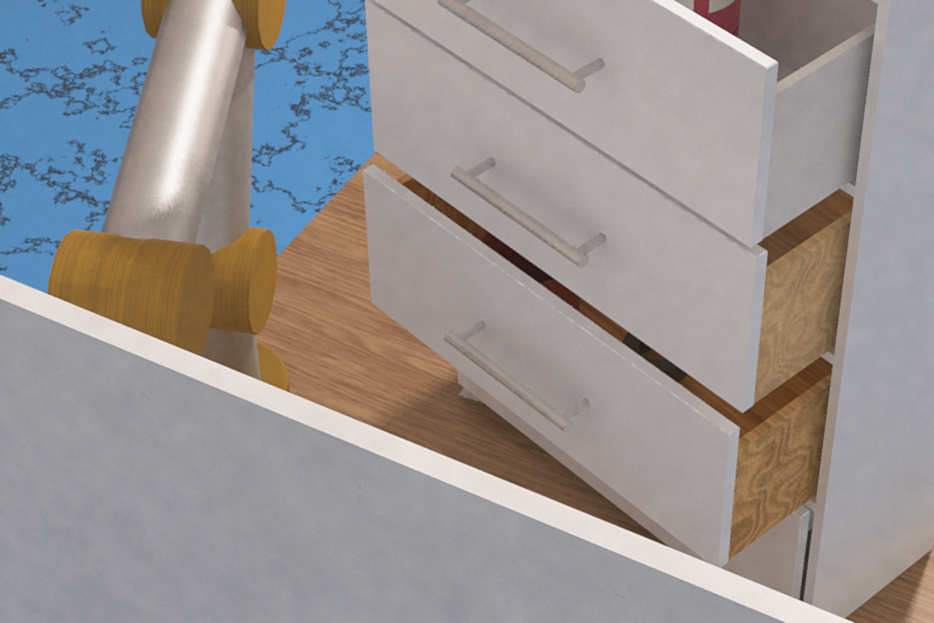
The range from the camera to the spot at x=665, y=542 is 2.1 m.
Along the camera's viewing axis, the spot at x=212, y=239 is 2.1 m out.
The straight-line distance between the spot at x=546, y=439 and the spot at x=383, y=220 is 0.3 m.
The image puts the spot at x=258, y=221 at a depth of 3.7 m.
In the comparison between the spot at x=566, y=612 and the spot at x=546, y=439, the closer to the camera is the spot at x=566, y=612.
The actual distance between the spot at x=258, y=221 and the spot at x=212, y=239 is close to 1.6 m.
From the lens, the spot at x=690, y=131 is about 1.6 m away.
